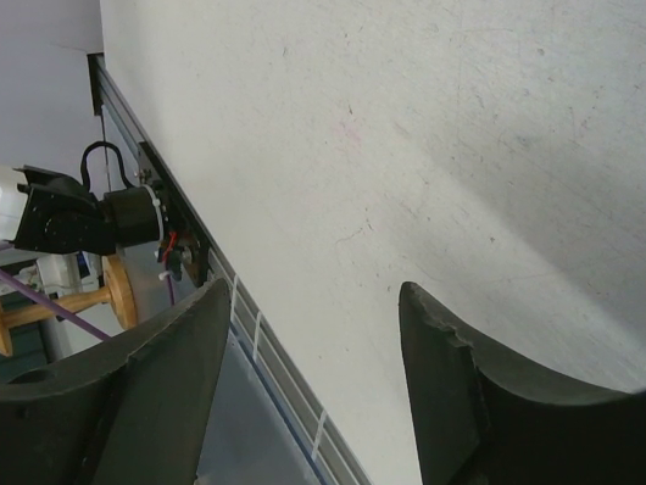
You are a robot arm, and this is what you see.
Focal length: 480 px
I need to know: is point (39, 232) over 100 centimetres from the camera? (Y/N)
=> N
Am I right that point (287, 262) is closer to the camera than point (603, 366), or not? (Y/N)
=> N
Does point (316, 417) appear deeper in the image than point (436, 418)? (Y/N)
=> Y
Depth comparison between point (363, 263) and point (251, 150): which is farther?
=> point (251, 150)
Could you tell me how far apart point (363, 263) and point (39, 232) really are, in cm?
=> 35
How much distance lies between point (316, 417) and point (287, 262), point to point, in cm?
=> 12
